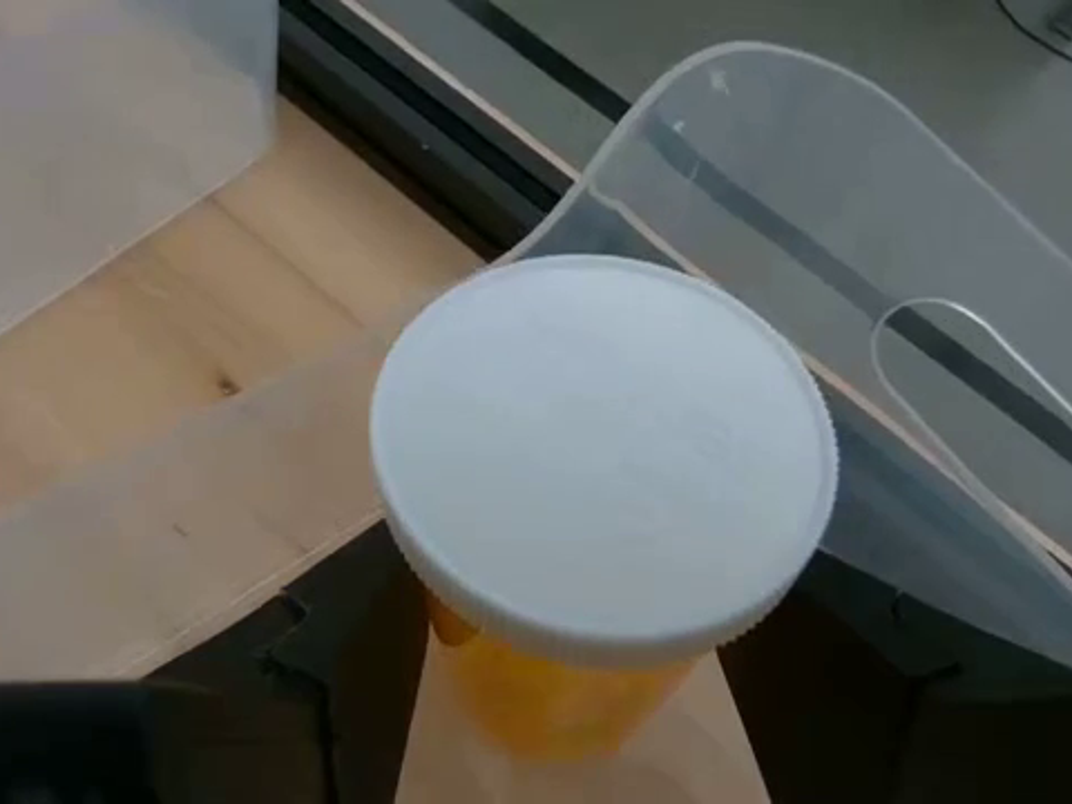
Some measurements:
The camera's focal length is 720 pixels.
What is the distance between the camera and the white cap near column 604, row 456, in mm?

67 millimeters.

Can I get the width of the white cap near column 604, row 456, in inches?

1.7 inches.

